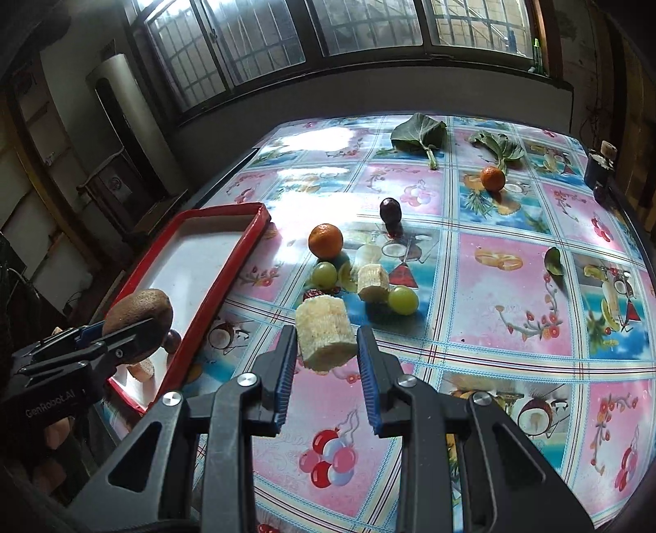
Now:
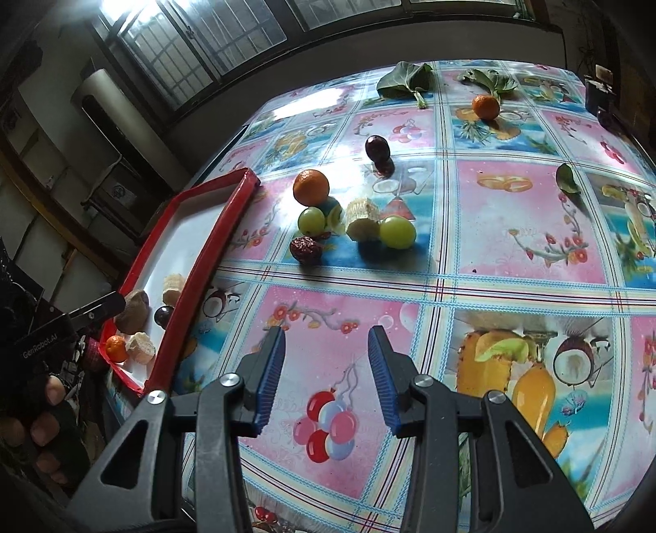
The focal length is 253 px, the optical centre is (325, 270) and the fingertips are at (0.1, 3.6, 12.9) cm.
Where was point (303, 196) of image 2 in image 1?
[318, 248]
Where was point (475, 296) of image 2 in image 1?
[461, 362]
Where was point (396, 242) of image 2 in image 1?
[401, 309]
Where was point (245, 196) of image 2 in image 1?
[257, 232]
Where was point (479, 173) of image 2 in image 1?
[478, 248]
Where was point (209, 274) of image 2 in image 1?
[217, 306]
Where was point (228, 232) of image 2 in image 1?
[238, 267]
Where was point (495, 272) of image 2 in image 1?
[480, 342]
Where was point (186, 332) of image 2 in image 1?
[192, 359]
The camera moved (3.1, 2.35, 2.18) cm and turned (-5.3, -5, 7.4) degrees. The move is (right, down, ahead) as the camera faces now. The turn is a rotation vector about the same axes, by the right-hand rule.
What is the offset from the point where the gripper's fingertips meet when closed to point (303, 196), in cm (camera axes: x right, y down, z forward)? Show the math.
Match in image 1: (318, 248)
Lens distortion: small
Corrected for the turn = (318, 248) rotated by (5.3, 5, -7.4) degrees = (336, 224)
Parallax in x = 336 - 303 = 33 px
Pixels from centre = 336 - 325 = 11 px
Depth = (focal length * move right - pixels from centre * move ahead) / parallax = (253 * 3.1 - 11 * 2.18) / 33 = (784.3 - 23.98) / 33 = 760.32 / 33 = 23.0 cm
Right of the camera ≈ -2.0 cm
Down from the camera ≈ -7.0 cm
Offset = (right, down, depth) - fingertips = (-2.0, -7.0, 23.0) - (0.1, 3.6, 12.9) = (-2.1, -10.6, 10.1) cm
Between the fingers? no
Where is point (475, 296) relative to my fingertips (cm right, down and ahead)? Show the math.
Match in image 1: (461, 362)
Lens distortion: too large to triangulate
Depth ≈ 13.5 cm
Right of the camera ≈ 9.2 cm
Down from the camera ≈ 1.6 cm
Offset = (right, down, depth) - fingertips = (9.2, 1.6, 13.5) - (0.1, 3.6, 12.9) = (9.1, -2.0, 0.6) cm
Between the fingers? no
